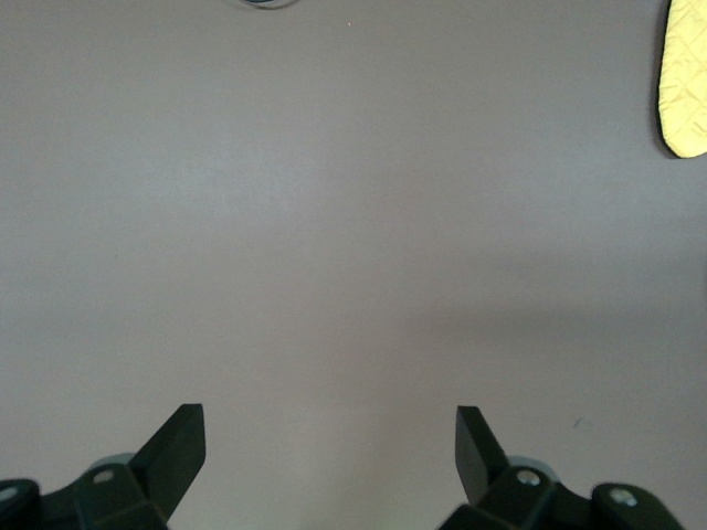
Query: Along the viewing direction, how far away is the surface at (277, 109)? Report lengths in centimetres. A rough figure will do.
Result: 61 cm.
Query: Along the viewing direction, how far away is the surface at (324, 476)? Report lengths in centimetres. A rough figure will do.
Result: 69 cm.
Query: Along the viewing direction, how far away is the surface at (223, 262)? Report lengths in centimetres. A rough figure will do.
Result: 64 cm.
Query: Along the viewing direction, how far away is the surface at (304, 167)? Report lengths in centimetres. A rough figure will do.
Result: 62 cm.
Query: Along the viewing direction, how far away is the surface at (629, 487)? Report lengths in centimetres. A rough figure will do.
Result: 10 cm.
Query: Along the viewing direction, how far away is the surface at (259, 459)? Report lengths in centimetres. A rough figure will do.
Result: 69 cm.
